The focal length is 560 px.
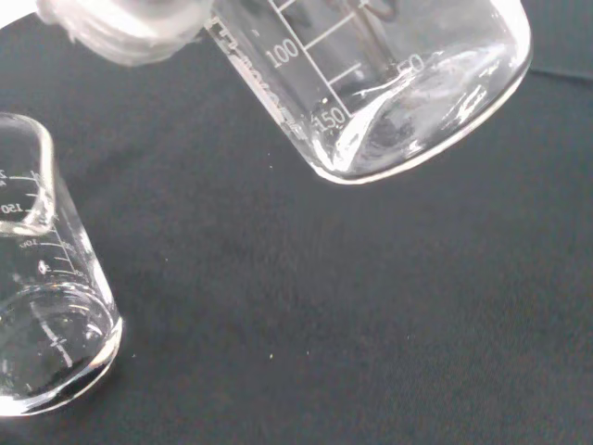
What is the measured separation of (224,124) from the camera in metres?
0.38

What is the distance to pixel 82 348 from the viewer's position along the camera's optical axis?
0.23 meters

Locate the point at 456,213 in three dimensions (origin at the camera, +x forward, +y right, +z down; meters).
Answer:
(0.301, 0.083, -0.005)

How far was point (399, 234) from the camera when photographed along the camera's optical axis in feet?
0.95

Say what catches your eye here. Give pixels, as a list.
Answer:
- held beaker [390, 83]

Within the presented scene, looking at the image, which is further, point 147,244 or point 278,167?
point 278,167

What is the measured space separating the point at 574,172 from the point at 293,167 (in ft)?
0.52

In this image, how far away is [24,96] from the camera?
0.42 m

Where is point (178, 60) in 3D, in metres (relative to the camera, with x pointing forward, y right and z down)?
(0.453, -0.096, -0.130)

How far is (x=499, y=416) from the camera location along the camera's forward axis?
213mm

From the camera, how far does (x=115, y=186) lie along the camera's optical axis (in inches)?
13.04

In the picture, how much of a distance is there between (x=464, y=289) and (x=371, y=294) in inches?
1.69

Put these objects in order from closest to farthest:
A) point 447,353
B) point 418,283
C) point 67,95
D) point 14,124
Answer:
point 14,124 < point 447,353 < point 418,283 < point 67,95

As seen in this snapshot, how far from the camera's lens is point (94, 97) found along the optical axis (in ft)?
1.35

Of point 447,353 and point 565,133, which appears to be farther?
point 565,133

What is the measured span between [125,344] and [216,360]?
4.1 centimetres

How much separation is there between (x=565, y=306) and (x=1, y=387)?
9.26 inches

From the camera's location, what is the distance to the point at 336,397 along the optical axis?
222mm
